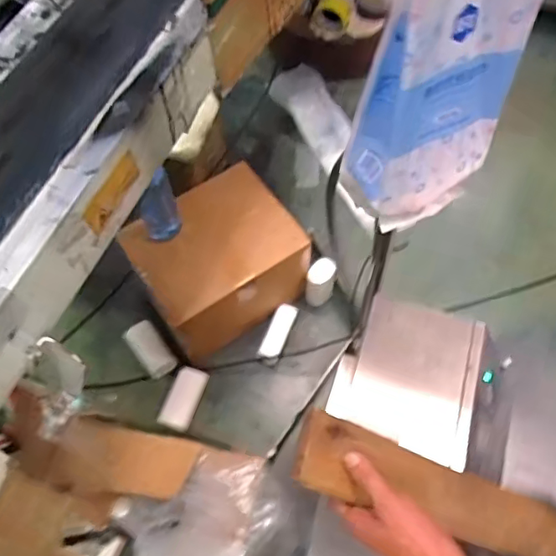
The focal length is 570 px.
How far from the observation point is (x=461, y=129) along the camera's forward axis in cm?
56.7

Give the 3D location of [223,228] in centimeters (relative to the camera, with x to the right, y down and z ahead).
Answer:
(-11.8, -10.9, 124.7)

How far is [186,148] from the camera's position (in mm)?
1354

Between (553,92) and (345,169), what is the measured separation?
162.9 centimetres

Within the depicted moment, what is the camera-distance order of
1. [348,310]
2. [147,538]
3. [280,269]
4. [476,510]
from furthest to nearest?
[348,310] → [280,269] → [147,538] → [476,510]

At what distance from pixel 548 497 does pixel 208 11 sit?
3.743ft

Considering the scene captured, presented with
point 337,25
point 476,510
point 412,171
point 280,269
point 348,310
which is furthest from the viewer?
point 337,25

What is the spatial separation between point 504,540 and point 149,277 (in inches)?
31.31

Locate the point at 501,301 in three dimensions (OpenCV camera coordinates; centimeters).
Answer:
(49.5, 5.3, 126.1)

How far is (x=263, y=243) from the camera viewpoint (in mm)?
1238

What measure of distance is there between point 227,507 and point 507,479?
633 millimetres

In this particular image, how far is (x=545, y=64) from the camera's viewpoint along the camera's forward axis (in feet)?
6.03

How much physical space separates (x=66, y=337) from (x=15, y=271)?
2.833 ft

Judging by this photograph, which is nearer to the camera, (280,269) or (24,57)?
(24,57)

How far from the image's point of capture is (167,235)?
47.24 inches

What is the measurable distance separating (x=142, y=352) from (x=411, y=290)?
66.4cm

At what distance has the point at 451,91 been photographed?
52.8 centimetres

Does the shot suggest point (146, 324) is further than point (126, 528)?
Yes

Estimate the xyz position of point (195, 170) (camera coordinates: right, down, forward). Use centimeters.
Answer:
(-21.8, -28.4, 150.2)

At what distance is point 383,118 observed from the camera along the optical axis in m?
0.56

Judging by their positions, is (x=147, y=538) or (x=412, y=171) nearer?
(x=412, y=171)

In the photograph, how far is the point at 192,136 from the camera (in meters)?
1.35

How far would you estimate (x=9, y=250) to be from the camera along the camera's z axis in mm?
566
